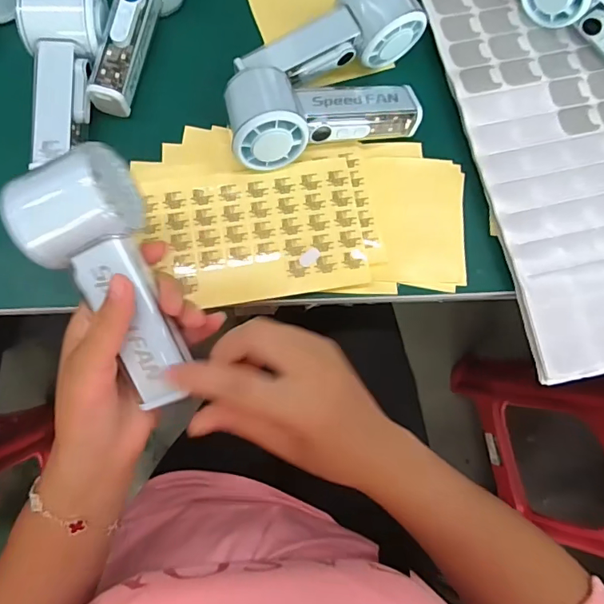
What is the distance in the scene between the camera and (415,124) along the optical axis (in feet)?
1.264

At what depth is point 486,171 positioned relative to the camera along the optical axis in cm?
40.0

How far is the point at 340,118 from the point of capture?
360mm

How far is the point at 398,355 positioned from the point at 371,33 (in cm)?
32.7

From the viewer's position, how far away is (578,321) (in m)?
0.396

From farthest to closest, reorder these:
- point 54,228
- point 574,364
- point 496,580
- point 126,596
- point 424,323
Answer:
point 424,323 → point 574,364 → point 496,580 → point 126,596 → point 54,228

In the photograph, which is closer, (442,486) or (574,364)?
(442,486)

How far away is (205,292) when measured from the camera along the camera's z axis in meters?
0.351

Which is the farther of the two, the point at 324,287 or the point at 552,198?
the point at 552,198

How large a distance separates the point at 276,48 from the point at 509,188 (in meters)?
0.221

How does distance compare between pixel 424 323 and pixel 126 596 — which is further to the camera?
pixel 424 323

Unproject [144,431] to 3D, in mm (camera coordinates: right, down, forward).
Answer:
(-99, 80, 287)

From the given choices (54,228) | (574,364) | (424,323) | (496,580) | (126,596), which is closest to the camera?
(54,228)

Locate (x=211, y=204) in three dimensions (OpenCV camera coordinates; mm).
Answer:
(-72, -77, 358)

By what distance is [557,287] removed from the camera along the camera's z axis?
0.396 metres

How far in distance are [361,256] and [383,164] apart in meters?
0.081

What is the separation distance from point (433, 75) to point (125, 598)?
450 mm

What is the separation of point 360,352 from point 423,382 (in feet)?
2.170

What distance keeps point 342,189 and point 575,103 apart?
225 millimetres

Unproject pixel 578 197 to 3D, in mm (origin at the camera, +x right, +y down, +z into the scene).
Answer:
(225, -88, 410)

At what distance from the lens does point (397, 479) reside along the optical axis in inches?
12.70

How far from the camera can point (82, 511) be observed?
0.274 m

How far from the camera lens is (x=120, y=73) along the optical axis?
0.341m
